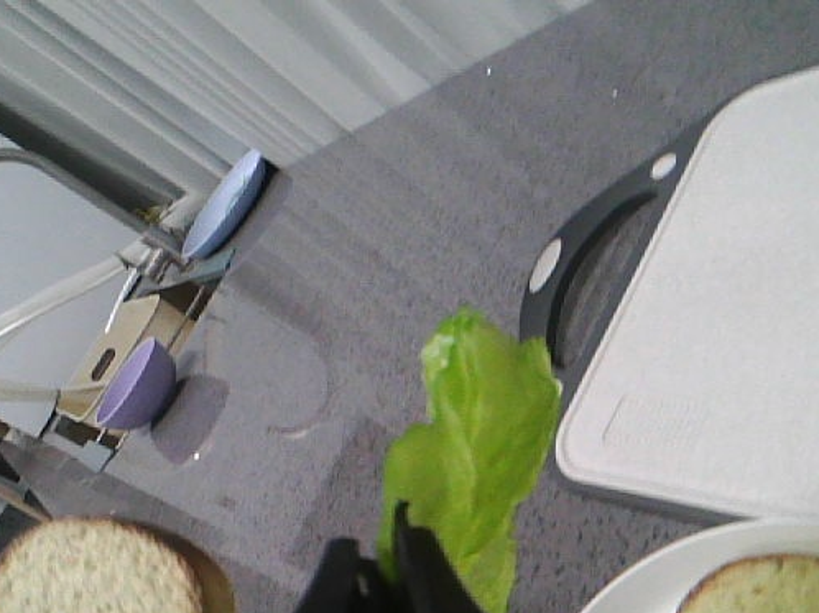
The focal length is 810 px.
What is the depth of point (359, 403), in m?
0.60
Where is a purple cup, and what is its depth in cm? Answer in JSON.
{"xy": [140, 380], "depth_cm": 99.9}
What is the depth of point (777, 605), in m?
0.25
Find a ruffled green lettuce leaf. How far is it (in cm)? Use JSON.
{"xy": [481, 444], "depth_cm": 13.0}
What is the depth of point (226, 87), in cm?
113.1
